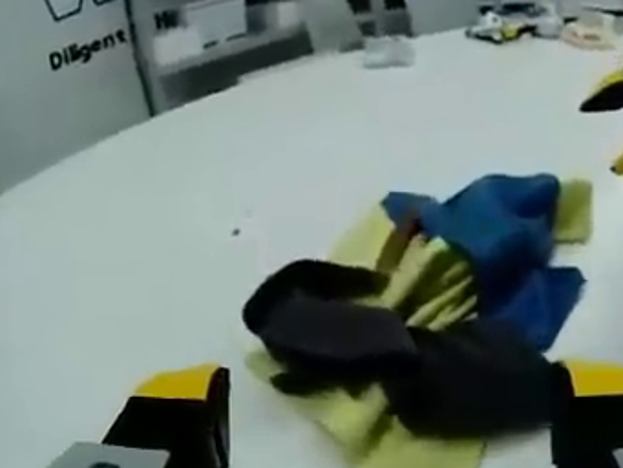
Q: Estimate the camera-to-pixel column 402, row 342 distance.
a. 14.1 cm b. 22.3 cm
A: b
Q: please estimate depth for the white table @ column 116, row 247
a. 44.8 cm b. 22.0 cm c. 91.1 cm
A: a
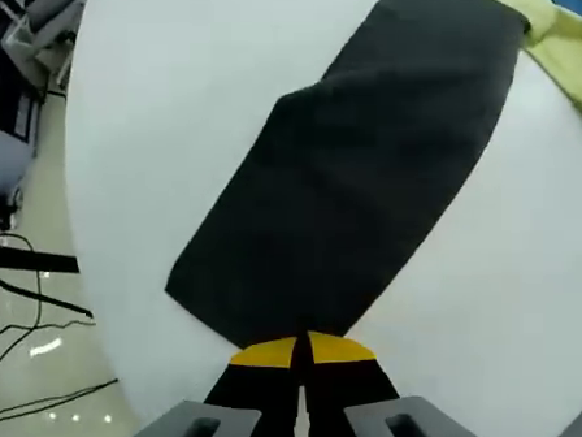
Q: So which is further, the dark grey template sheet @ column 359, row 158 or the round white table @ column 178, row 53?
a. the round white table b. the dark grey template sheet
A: a
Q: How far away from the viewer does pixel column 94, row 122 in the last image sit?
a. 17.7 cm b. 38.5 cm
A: a
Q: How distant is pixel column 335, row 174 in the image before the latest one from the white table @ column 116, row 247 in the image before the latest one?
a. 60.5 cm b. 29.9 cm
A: b
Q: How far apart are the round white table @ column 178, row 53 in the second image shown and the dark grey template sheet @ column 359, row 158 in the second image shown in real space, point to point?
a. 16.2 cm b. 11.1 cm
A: a
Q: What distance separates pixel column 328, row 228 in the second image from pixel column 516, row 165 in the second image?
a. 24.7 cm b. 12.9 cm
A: b
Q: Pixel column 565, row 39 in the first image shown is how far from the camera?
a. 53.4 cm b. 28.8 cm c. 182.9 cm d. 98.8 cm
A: d
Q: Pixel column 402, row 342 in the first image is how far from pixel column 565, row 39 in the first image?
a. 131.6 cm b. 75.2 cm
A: a
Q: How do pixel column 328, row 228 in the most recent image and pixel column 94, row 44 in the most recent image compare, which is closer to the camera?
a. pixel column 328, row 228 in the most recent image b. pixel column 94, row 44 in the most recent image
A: a
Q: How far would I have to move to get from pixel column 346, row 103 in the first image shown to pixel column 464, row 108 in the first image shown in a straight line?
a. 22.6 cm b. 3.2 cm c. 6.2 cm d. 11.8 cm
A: a
